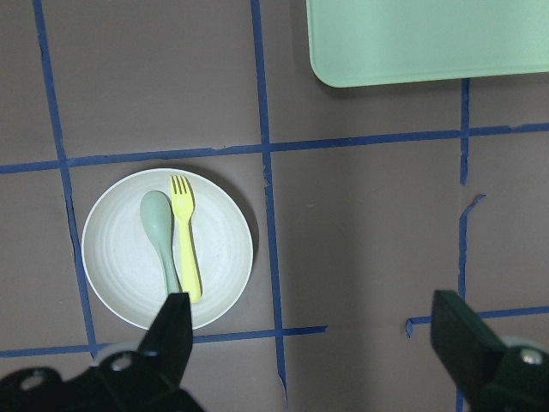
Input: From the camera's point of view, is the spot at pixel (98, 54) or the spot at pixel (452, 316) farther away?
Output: the spot at pixel (98, 54)
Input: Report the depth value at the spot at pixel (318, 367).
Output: 534 millimetres
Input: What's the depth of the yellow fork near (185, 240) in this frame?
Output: 493 millimetres
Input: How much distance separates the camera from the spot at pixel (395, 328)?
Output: 527 millimetres
